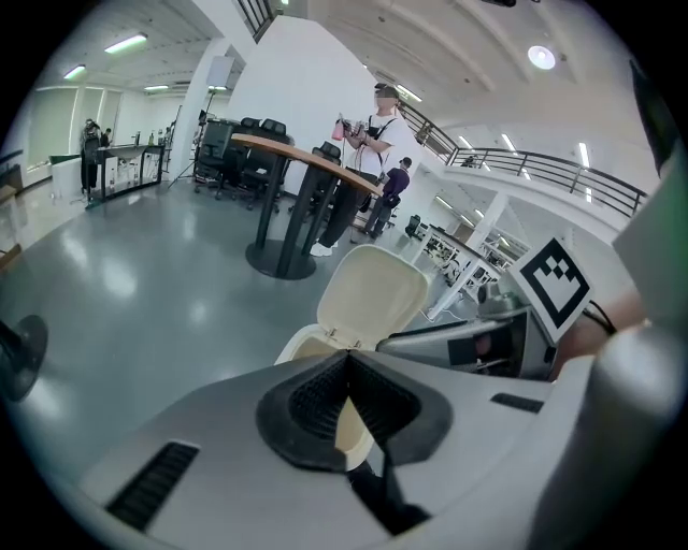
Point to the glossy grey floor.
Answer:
[140, 279]

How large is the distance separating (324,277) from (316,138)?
2.560 m

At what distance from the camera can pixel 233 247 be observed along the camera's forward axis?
1.063 metres

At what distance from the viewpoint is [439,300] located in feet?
6.674

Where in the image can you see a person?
(370, 135)

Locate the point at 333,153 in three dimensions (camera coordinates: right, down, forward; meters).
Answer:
(-0.137, -1.742, 1.995)

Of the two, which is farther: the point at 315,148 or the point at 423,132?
the point at 423,132

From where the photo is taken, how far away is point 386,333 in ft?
1.140

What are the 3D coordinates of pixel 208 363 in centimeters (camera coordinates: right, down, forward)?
(-52.5, 34.5, 47.7)

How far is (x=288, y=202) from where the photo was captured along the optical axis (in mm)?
2512

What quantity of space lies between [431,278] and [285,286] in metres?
2.610

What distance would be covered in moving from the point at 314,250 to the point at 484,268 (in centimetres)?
152.5

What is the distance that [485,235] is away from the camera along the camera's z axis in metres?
2.871

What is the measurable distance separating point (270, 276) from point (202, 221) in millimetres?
895

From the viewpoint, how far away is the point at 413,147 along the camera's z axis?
8.604 feet

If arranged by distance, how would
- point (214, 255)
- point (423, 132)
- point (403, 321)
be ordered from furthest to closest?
point (423, 132) → point (214, 255) → point (403, 321)

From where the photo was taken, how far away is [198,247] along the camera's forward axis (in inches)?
35.11

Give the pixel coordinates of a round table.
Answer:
[307,161]

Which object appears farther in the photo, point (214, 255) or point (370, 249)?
point (214, 255)

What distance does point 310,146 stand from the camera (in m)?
2.306
